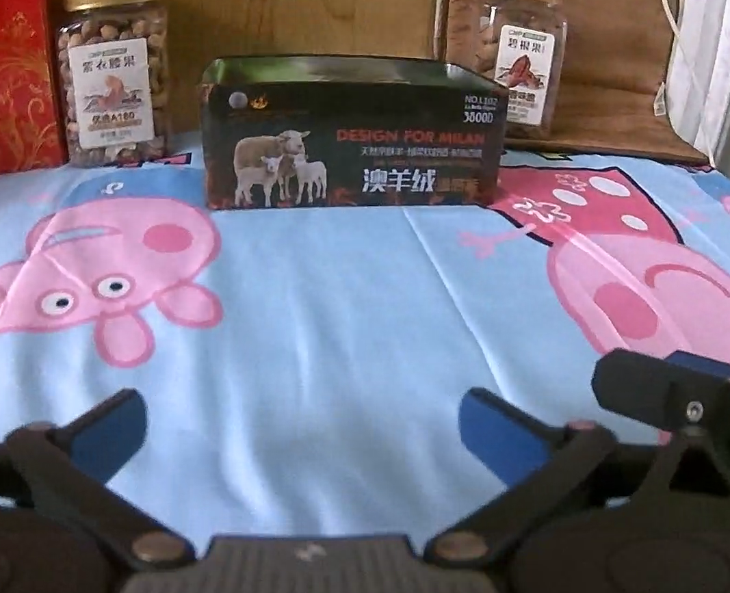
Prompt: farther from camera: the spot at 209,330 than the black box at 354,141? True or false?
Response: False

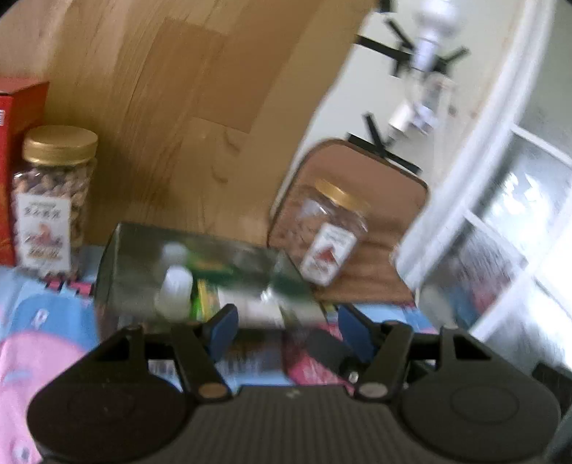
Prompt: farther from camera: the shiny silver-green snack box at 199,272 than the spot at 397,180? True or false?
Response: False

